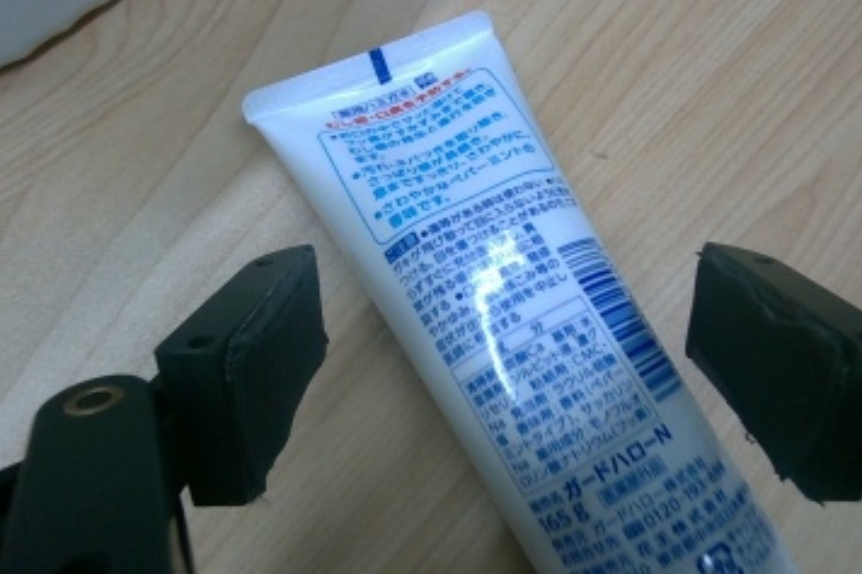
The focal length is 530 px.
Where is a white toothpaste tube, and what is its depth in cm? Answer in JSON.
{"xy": [400, 131], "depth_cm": 11.3}
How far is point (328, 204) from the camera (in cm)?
10.9
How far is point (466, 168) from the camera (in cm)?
10.6
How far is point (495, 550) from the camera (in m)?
0.110
